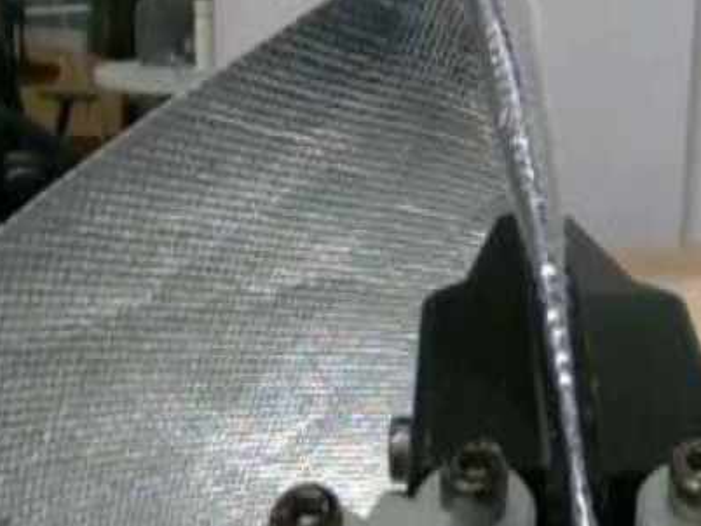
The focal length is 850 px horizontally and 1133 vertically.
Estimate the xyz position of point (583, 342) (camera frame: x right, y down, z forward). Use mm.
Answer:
(31, 8, 109)

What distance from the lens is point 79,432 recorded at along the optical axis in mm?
194

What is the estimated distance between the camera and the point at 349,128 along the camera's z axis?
0.179m

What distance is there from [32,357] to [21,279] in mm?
13

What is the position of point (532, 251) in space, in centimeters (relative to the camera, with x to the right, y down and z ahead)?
(2.6, -0.1, 11.8)

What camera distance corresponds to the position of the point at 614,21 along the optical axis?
1357 millimetres

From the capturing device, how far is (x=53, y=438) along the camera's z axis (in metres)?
0.194

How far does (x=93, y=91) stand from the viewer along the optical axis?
2739 mm

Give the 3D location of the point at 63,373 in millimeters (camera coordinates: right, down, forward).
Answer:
(-61, 18, 193)

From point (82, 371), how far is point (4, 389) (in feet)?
0.054

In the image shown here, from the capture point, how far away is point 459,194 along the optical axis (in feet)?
0.585

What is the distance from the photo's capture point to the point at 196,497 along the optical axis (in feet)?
0.629

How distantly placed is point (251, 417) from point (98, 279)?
0.039 meters

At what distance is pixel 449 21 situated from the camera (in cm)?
16.9

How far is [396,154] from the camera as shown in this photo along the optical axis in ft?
0.589
